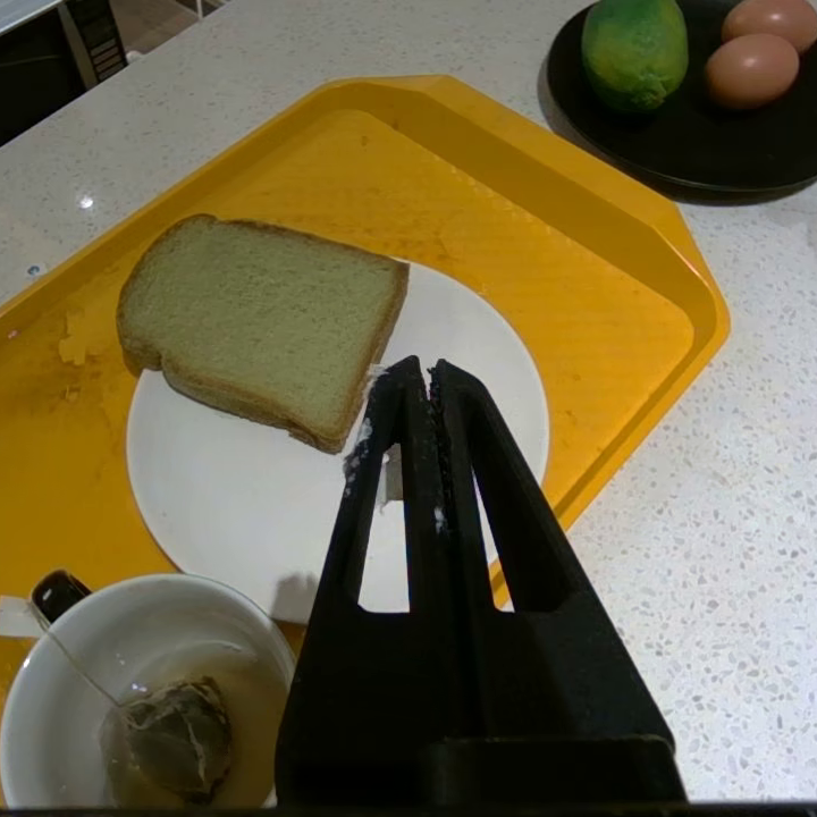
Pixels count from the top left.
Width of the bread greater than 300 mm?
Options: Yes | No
No

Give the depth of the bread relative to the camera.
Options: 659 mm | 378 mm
378 mm

